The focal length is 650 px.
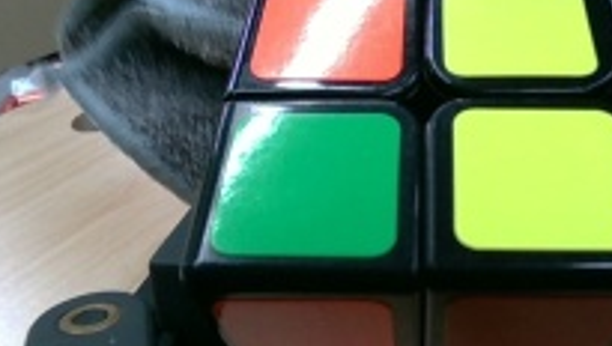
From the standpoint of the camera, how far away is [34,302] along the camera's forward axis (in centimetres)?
31.6

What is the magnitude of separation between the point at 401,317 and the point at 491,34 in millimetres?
34

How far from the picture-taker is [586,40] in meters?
0.07

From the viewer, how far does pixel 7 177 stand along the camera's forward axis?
17.05 inches

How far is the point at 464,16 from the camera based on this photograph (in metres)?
0.07

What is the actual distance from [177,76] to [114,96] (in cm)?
1.3

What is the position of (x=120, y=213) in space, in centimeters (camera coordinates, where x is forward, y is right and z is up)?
(37.3, -9.7, -2.2)

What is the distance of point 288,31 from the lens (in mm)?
77

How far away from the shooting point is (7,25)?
1676 mm

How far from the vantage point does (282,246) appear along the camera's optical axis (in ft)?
0.20

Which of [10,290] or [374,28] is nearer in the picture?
[374,28]

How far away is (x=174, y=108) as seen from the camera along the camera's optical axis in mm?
143

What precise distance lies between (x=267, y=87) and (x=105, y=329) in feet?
0.11

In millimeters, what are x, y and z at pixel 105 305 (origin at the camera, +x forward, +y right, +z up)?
(81, -23, -16)

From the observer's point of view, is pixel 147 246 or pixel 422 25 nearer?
pixel 422 25

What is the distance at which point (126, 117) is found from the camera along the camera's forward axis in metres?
0.14

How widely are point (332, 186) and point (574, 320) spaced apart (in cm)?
2.7

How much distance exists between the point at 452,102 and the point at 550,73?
0.01 metres

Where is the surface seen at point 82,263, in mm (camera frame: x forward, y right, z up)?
(338, -106, -45)

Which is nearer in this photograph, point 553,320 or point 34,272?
point 553,320

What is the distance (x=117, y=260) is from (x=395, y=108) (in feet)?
0.94
